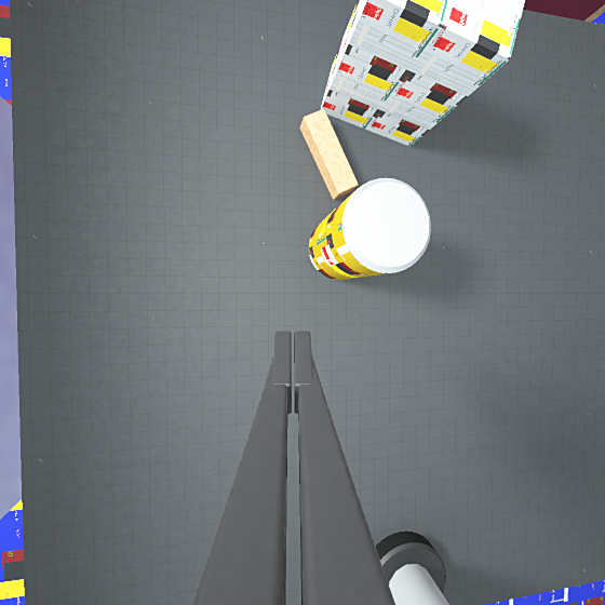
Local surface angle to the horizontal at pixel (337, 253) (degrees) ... 90
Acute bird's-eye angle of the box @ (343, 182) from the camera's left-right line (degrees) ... 63
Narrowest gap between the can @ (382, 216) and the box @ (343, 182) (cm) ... 1.9
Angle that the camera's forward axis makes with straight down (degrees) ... 11
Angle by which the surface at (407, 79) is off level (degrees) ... 90
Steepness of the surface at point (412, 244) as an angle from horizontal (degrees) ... 0
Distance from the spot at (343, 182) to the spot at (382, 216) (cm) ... 11.5
